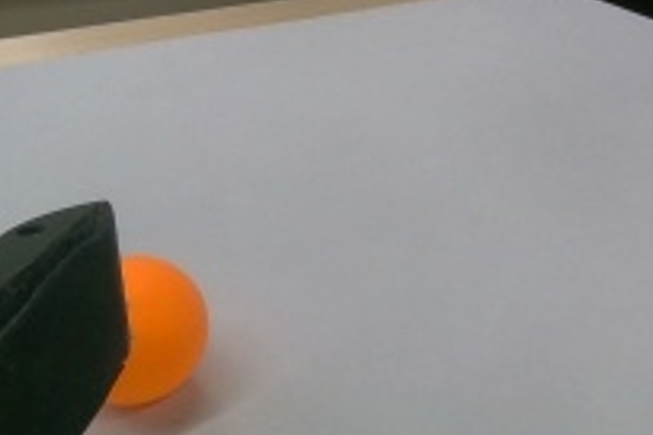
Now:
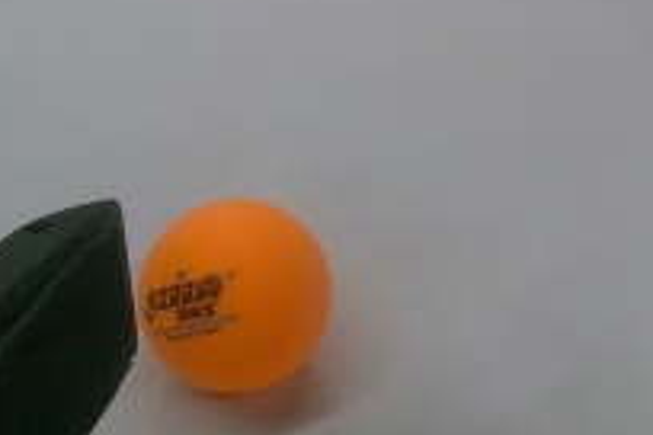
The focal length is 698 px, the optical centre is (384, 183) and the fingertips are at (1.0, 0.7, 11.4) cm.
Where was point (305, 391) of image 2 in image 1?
[189, 401]
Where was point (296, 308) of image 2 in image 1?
[176, 329]
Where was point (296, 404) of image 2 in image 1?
[184, 413]
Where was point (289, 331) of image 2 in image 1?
[172, 346]
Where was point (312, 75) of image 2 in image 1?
[196, 165]
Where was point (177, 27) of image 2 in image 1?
[72, 137]
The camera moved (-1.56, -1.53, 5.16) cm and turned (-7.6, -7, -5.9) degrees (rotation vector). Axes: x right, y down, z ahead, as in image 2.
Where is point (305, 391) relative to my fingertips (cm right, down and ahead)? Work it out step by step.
Match in image 1: (189, 401)
Lens distortion: small
Corrected for the turn = (189, 401) rotated by (7.6, 7, 5.9) degrees = (267, 283)
Shift in y = 283 − 391 = -108 px
Pixels from centre = 283 − 183 = 100 px
Depth = (focal length × move down − pixels from centre × move ahead) / shift = (698 × (-1.53) − 100 × 5.16) / (-108) = (-1067.94 − 516) / (-108) = -1583.94 / (-108) = 14.7 cm
Right of the camera = (x − centre x) × depth / focal length = (305 − 384) × 14.7 / 698 = -1.7 cm
Down from the camera = (y − centre y) × depth / focal length = (391 − 183) × 14.7 / 698 = 4.4 cm
From the fingertips = (right, down, depth) − fingertips = (-1.7, 4.4, 14.7) − (1.0, 0.7, 11.4) = (-2.7, 3.7, 3.3) cm
Between the fingers? no
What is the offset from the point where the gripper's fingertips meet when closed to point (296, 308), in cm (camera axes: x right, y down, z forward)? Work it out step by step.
Match in image 1: (176, 329)
Lens distortion: small
Corrected for the turn = (176, 329) rotated by (7.6, 7, 5.9) degrees = (260, 215)
Shift in y = 215 − 308 = -93 px
Pixels from centre = 215 − 183 = 32 px
Depth = (focal length × move down − pixels from centre × move ahead) / shift = (698 × (-1.53) − 32 × 5.16) / (-93) = (-1067.94 − 165.12) / (-93) = -1233.06 / (-93) = 13.3 cm
Right of the camera = (x − centre x) × depth / focal length = (296 − 384) × 13.3 / 698 = -1.7 cm
Down from the camera = (y − centre y) × depth / focal length = (308 − 183) × 13.3 / 698 = 2.4 cm
From the fingertips = (right, down, depth) − fingertips = (-1.7, 2.4, 13.3) − (1.0, 0.7, 11.4) = (-2.7, 1.7, 1.9) cm
Between the fingers? no
